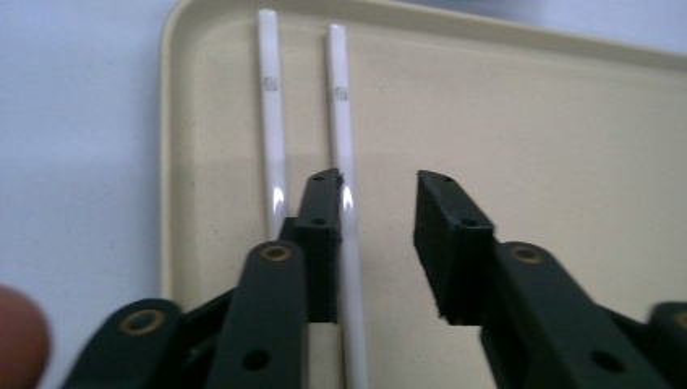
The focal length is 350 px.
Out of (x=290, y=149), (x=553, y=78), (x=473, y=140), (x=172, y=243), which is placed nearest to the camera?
(x=172, y=243)

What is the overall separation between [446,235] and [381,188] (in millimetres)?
60

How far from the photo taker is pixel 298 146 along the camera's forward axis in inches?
4.99

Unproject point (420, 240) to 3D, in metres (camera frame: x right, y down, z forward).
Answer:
(0.020, 0.012, 0.094)

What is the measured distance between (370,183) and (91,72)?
0.101 metres

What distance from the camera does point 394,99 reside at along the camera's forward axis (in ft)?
0.484

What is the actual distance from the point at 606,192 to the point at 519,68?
0.255 feet

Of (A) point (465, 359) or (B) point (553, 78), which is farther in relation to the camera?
(B) point (553, 78)

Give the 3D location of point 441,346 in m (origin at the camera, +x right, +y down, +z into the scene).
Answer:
(0.035, 0.054, 0.126)

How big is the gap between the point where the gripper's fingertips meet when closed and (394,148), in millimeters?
38

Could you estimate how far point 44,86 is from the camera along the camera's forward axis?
0.352 ft

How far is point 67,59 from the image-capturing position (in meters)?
0.112

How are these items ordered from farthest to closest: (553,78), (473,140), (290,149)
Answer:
(553,78)
(473,140)
(290,149)

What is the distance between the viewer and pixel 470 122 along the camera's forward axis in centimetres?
15.9

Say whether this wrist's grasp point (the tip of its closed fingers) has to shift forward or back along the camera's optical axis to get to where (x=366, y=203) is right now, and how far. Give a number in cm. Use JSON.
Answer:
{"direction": "forward", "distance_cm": 1.9}

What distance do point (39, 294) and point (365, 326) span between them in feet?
0.308

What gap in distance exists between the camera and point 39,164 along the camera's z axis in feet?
0.332

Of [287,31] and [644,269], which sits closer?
[287,31]

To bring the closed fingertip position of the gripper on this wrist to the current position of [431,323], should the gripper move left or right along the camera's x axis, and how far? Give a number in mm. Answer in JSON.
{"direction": "right", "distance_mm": 22}

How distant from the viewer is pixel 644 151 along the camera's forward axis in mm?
199

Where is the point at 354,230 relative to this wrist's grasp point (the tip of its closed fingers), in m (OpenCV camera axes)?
(-0.006, 0.011, 0.012)

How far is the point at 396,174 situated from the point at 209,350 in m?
0.096

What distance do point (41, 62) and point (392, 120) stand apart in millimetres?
120

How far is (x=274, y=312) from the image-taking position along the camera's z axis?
0.185ft

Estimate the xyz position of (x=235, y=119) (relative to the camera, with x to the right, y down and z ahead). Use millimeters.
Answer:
(-37, -26, 120)

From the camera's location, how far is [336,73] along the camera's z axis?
0.453 ft
